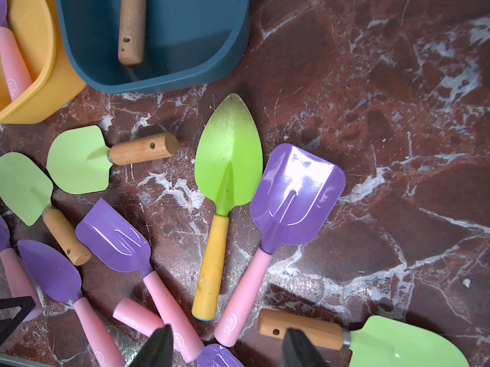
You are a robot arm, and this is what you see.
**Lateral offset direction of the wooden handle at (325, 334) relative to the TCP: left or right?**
right

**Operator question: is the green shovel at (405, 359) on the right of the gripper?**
yes

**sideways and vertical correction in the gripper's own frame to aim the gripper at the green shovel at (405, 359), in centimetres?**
17.2 centimetres to the right and 14.8 centimetres down

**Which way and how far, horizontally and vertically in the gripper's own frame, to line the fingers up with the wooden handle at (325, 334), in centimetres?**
9.4 centimetres to the right and 12.8 centimetres down

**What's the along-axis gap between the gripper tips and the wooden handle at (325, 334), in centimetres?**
approx. 9.6 centimetres

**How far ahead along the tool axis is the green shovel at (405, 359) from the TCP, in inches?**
approx. 3.4 inches

